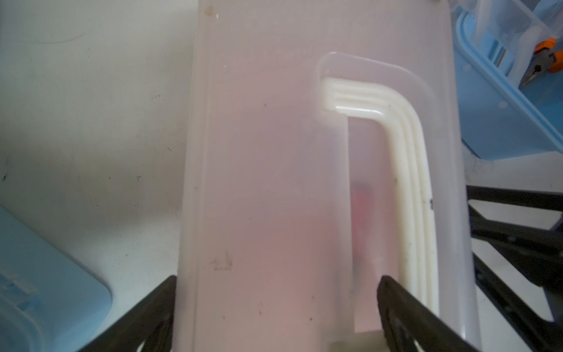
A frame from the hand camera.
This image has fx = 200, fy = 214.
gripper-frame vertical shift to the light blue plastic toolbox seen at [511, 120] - Up by 5 centimetres
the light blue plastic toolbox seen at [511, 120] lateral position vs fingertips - Right by 22 centimetres
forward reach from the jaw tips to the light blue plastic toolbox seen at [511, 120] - 13 centimetres
